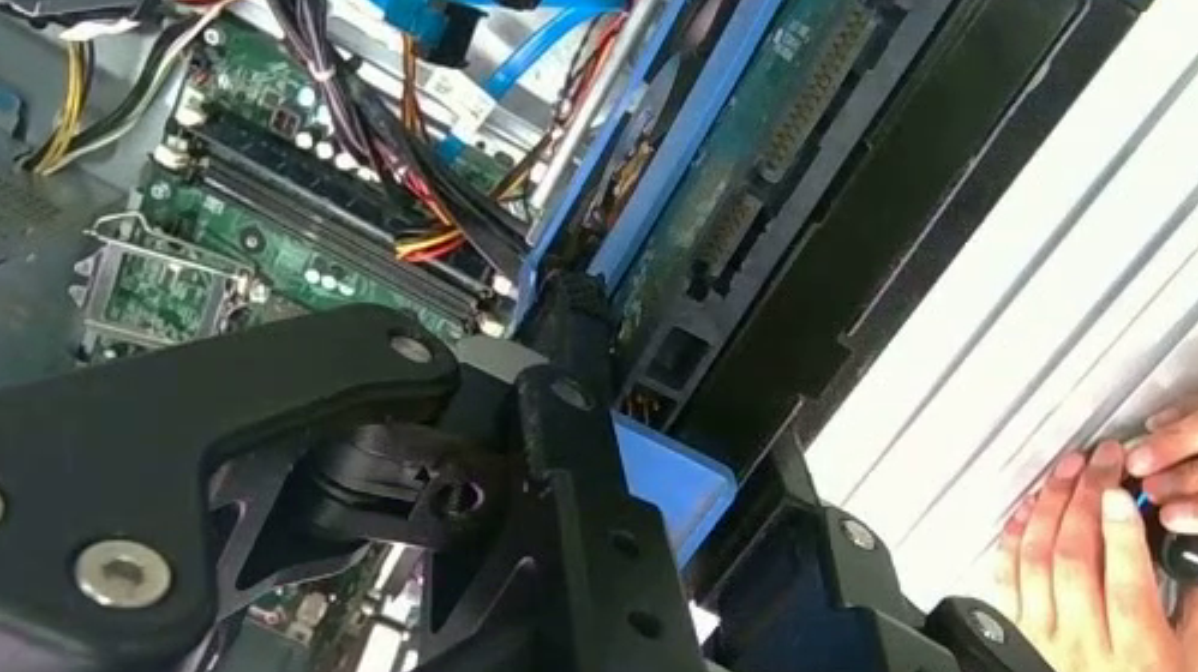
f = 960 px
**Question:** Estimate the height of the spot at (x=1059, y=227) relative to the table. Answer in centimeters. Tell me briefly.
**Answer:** Relative to the table, the height of the spot at (x=1059, y=227) is 0.0 cm.

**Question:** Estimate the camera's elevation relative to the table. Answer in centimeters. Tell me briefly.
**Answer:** The camera is 41.8 cm above the table.

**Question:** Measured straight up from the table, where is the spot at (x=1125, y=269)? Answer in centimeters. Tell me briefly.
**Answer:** Relative to the table, the height of the spot at (x=1125, y=269) is 0.0 cm.

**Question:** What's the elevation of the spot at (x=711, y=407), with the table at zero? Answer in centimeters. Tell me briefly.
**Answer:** Measured up from the table, the spot at (x=711, y=407) is at 30.3 cm.

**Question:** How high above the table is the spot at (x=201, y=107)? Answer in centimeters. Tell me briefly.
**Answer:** Relative to the table, the height of the spot at (x=201, y=107) is 2.3 cm.

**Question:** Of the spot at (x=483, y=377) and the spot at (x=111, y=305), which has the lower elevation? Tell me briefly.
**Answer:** Of the spot at (x=483, y=377) and the spot at (x=111, y=305), the spot at (x=111, y=305) is lower.

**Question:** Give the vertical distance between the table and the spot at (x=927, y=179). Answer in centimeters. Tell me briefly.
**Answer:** Relative to the table, the height of the spot at (x=927, y=179) is 30.6 cm.

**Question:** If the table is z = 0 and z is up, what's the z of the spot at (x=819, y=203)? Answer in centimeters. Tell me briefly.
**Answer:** The spot at (x=819, y=203) is 30.4 cm above the table.

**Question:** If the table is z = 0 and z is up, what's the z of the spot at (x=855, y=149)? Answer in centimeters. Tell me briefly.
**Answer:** The spot at (x=855, y=149) is 30.4 cm above the table.

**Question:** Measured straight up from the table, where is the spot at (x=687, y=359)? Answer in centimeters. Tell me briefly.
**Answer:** Measured up from the table, the spot at (x=687, y=359) is at 30.1 cm.

